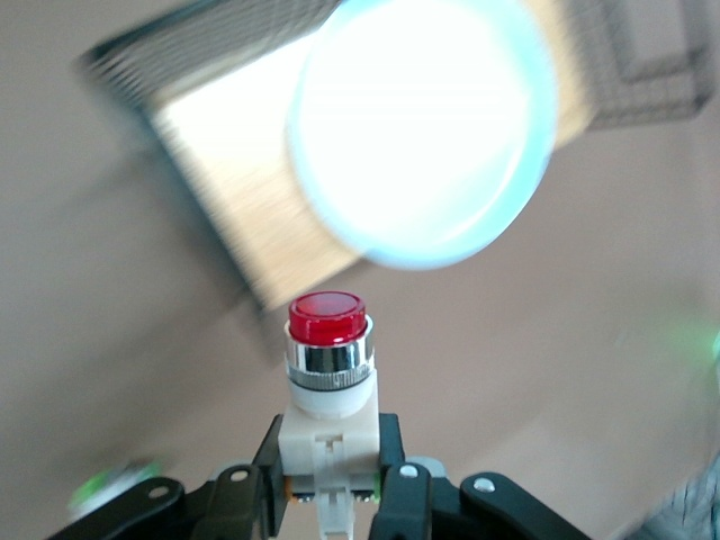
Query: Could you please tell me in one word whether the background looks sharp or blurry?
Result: Blurry
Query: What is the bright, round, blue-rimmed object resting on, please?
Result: A light wooden-looking surface
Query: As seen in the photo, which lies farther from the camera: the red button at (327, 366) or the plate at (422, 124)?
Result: The plate
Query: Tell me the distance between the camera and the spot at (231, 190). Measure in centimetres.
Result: 27.4 centimeters
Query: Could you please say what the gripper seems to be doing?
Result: Holding a red-topped push button
